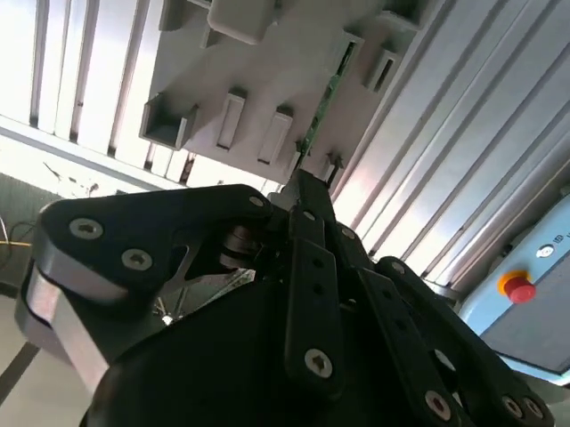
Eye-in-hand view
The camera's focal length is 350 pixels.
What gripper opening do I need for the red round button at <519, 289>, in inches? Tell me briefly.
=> The real-world width of the red round button at <519, 289> is close to 1.2 in.
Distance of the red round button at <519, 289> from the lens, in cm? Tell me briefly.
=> Measured from the camera, the red round button at <519, 289> is 37.9 cm away.
